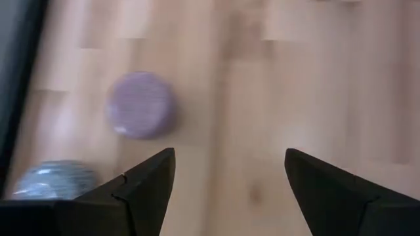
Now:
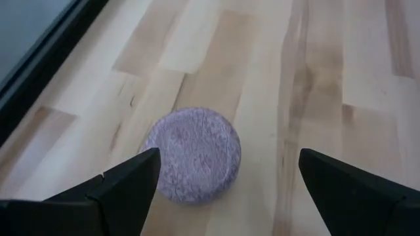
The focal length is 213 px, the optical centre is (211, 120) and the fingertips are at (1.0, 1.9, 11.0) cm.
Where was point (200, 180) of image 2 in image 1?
[142, 123]
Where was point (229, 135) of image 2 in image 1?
[159, 88]
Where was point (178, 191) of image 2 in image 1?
[129, 131]
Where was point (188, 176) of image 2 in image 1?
[134, 122]
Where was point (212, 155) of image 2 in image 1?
[149, 105]
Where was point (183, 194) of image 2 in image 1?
[132, 133]
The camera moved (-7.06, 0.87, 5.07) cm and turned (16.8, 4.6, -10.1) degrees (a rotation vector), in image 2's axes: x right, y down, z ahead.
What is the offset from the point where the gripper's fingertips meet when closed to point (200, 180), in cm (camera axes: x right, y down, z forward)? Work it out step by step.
Match in image 1: (142, 123)
Lens distortion: small
Corrected for the turn = (142, 123) rotated by (-16.8, -4.6, 10.1) degrees = (114, 173)
Parallax in x = 114 − 200 = -86 px
Pixels from centre = 114 − 211 = -97 px
Depth = (focal length × move right − pixels from centre × move ahead) / parallax = (213 × (-7.06) − (-97) × 5.07) / (-86) = (-1503.78 − (-491.79)) / (-86) = -1011.99 / (-86) = 11.8 cm
Right of the camera = (x − centre x) × depth / focal length = (200 − 211) × 11.8 / 213 = -0.6 cm
Down from the camera = (y − centre y) × depth / focal length = (180 − 120) × 11.8 / 213 = 3.3 cm
From the fingertips = (right, down, depth) − fingertips = (-0.6, 3.3, 11.8) − (1.0, 1.9, 11.0) = (-1.6, 1.4, 0.8) cm
Is that point where the fingertips would close? maybe
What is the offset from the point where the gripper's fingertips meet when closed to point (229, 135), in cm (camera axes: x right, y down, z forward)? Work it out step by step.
Match in image 1: (159, 88)
Lens distortion: small
Corrected for the turn = (159, 88) rotated by (-16.8, -4.6, 10.1) degrees = (142, 140)
Parallax in x = 142 − 229 = -87 px
Pixels from centre = 142 − 211 = -69 px
Depth = (focal length × move right − pixels from centre × move ahead) / parallax = (213 × (-7.06) − (-69) × 5.07) / (-87) = (-1503.78 − (-349.83)) / (-87) = -1153.95 / (-87) = 13.3 cm
Right of the camera = (x − centre x) × depth / focal length = (229 − 211) × 13.3 / 213 = 1.1 cm
Down from the camera = (y − centre y) × depth / focal length = (135 − 120) × 13.3 / 213 = 0.9 cm
From the fingertips = (right, down, depth) − fingertips = (1.1, 0.9, 13.3) − (1.0, 1.9, 11.0) = (0.1, -1.0, 2.3) cm
Is that point where the fingertips would close? no
